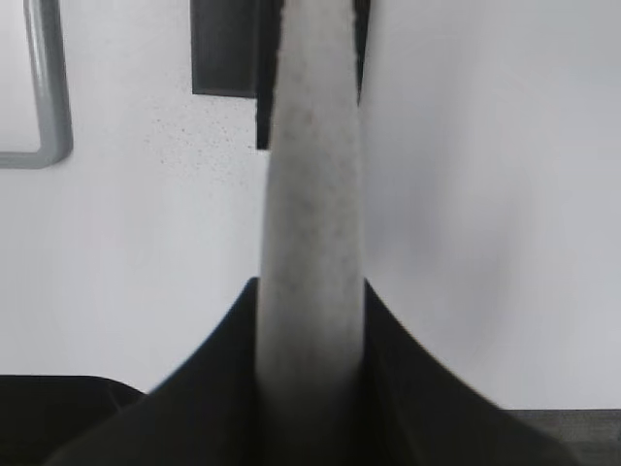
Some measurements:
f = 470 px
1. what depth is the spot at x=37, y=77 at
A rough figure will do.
approximately 20 centimeters
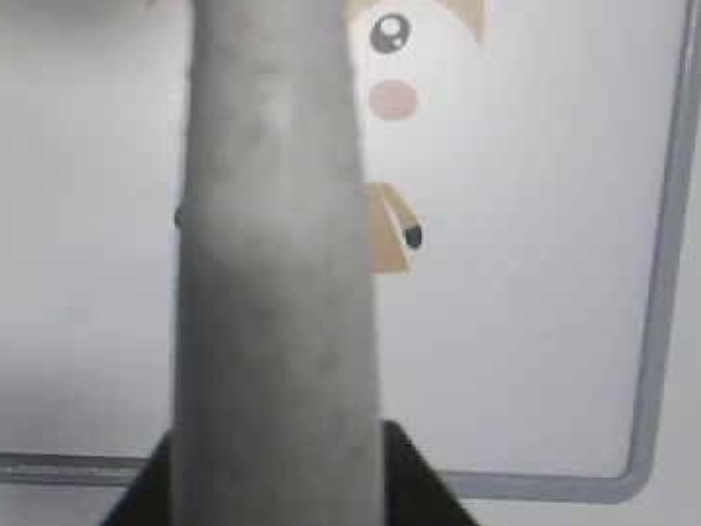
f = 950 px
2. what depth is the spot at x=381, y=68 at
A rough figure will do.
approximately 26 centimeters
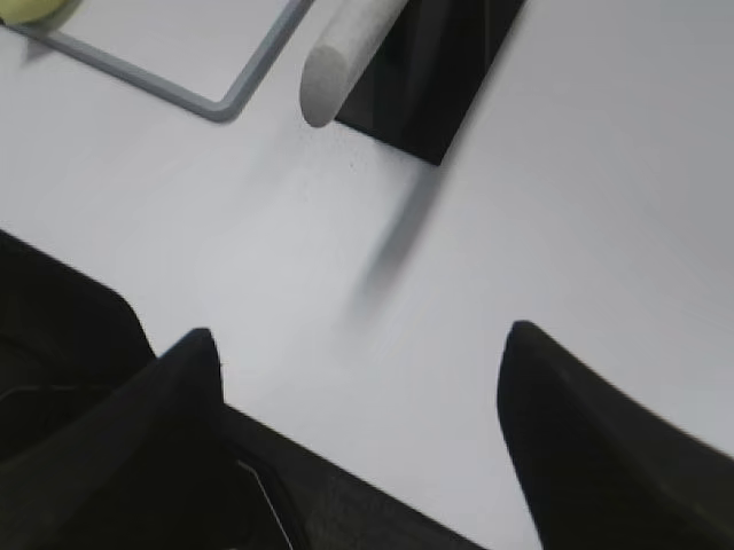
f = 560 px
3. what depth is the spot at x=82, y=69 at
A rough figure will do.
approximately 37 centimeters
